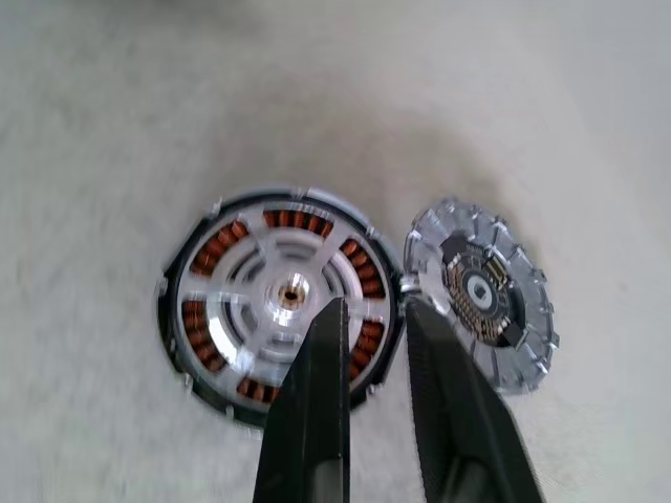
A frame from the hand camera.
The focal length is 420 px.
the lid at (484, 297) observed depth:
19.5cm
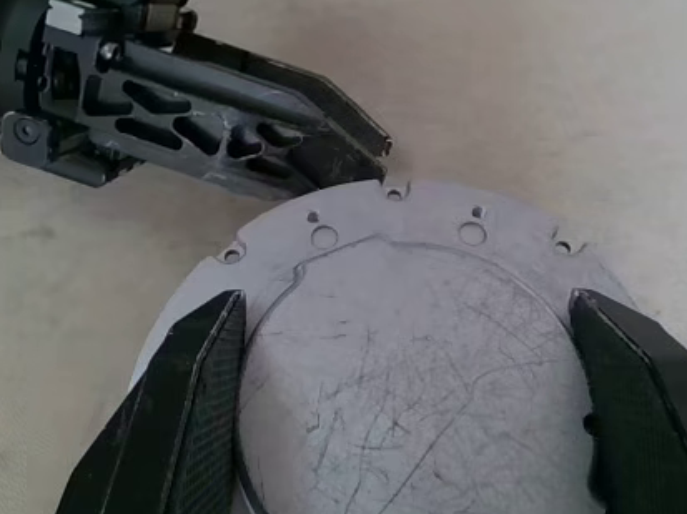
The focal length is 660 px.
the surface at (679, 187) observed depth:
17.7cm
